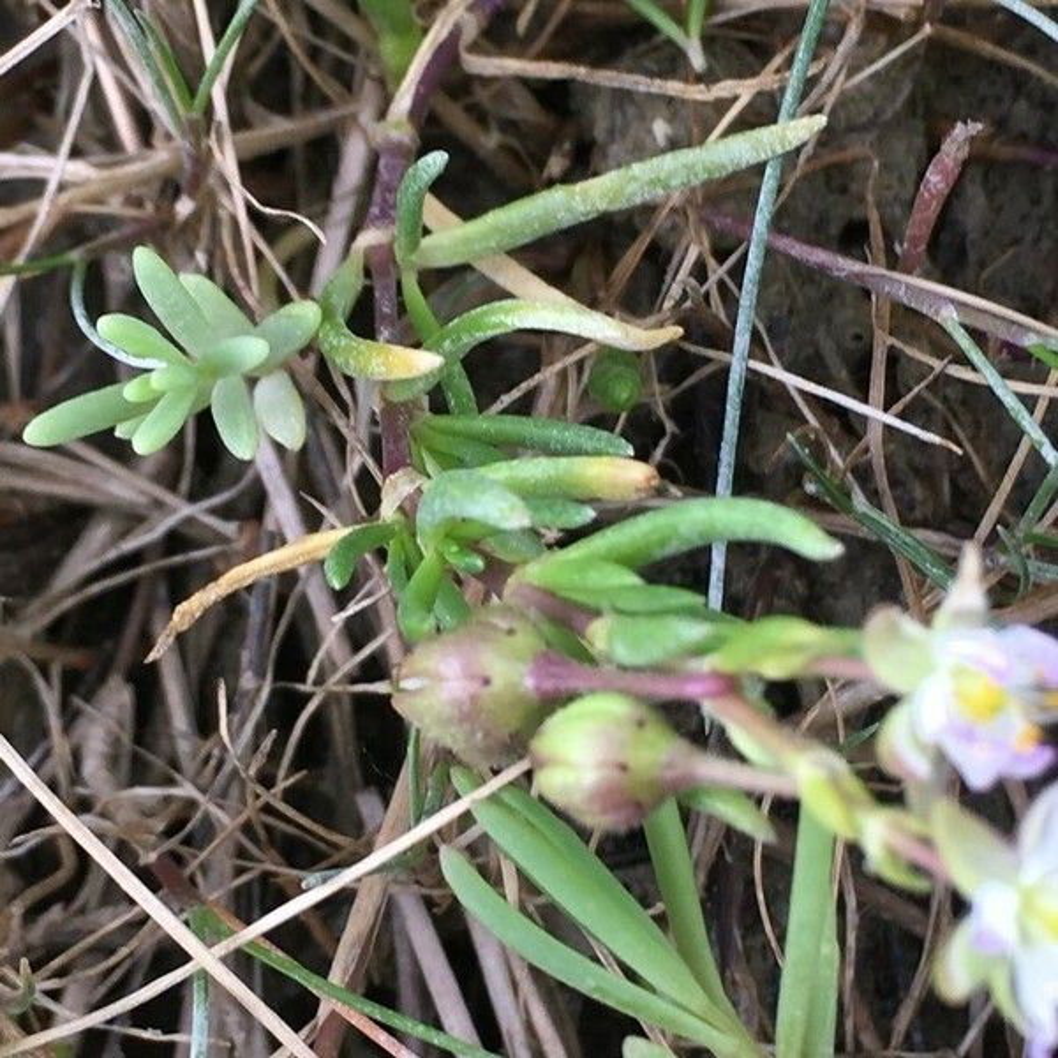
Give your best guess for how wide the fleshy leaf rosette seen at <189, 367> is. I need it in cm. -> 1.2 cm.
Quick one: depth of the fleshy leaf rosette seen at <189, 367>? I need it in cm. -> 12.4 cm.
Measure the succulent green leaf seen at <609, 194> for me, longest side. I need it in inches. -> 0.9 in.
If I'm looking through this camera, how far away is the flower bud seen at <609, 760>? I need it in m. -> 0.098 m.
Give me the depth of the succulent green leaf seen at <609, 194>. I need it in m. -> 0.125 m.
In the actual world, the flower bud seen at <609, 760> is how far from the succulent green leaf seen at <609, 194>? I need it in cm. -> 3.9 cm.
